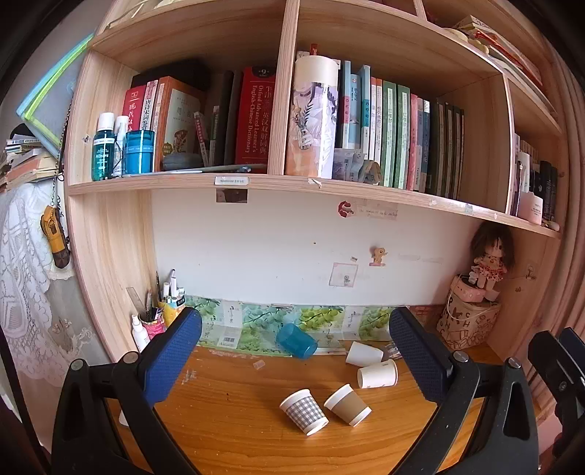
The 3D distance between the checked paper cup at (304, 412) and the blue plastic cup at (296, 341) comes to 22.8 centimetres.
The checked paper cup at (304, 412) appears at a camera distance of 33.4 centimetres.
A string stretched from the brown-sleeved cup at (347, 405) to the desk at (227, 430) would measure 24.6 centimetres.
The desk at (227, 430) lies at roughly 31.5 centimetres from the camera.
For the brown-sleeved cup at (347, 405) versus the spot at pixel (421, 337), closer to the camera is the spot at pixel (421, 337).
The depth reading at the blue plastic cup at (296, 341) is 55.3 centimetres.
